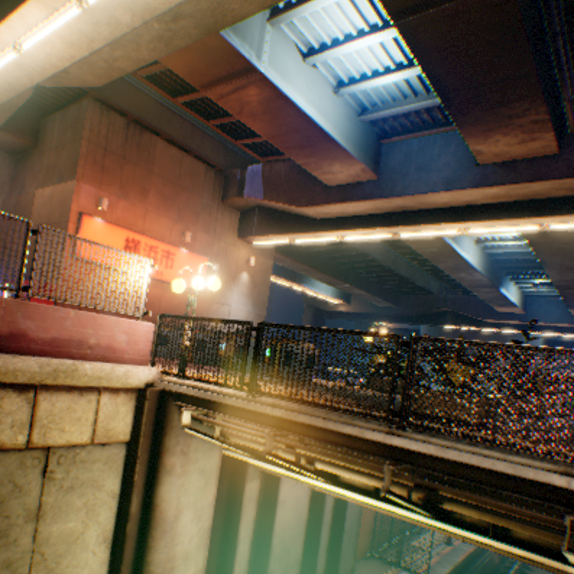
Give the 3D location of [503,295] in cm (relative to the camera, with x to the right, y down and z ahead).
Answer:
(1594, 91, 3761)

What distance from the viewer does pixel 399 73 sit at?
46.2 feet

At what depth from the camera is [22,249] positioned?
6873 mm

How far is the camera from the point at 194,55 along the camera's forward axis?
465 inches

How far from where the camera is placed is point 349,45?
1308 cm

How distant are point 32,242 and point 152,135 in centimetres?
644

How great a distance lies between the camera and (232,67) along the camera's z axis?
39.9 ft

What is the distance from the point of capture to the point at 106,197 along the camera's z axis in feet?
55.8

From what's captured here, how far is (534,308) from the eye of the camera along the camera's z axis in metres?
43.9

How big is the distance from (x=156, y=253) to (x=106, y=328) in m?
11.1

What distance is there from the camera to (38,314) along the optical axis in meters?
7.01

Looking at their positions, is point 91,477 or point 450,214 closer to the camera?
point 91,477

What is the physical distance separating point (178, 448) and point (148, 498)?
113 cm

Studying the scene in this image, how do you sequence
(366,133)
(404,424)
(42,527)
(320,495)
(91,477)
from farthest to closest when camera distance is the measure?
1. (366,133)
2. (320,495)
3. (91,477)
4. (42,527)
5. (404,424)

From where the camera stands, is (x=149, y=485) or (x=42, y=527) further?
(x=149, y=485)

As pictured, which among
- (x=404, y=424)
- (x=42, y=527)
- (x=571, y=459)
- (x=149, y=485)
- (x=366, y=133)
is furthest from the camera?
(x=366, y=133)

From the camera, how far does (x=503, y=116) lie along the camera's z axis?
1349 cm

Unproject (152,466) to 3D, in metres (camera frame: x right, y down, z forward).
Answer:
(-2.59, 3.45, 8.31)

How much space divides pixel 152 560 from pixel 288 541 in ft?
15.2

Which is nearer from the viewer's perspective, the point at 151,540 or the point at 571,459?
the point at 571,459

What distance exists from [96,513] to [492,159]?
15032 millimetres

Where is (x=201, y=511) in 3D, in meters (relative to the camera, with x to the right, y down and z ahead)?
(-1.73, 4.56, 8.83)

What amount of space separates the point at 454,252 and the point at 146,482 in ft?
74.6
